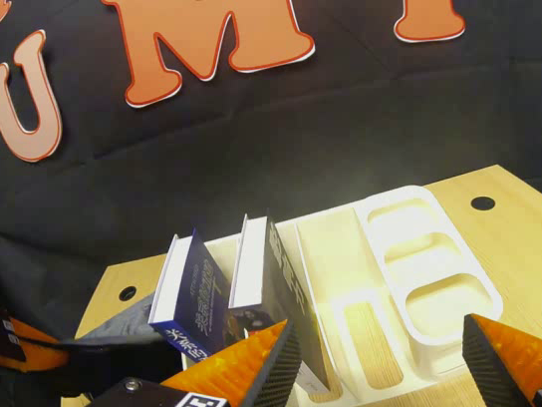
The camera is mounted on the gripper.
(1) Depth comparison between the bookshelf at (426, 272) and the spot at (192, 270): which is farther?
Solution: the spot at (192, 270)
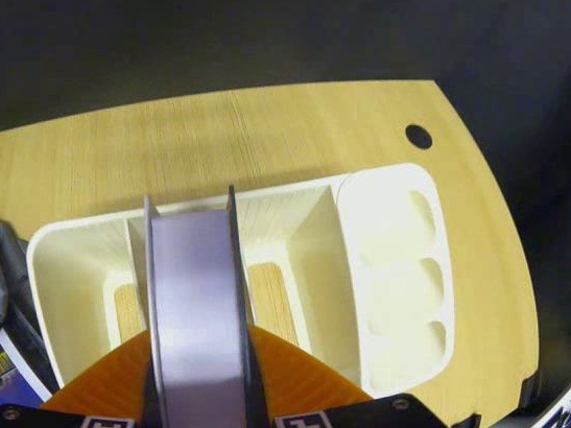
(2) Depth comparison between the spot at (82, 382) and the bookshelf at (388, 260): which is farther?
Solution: the bookshelf at (388, 260)
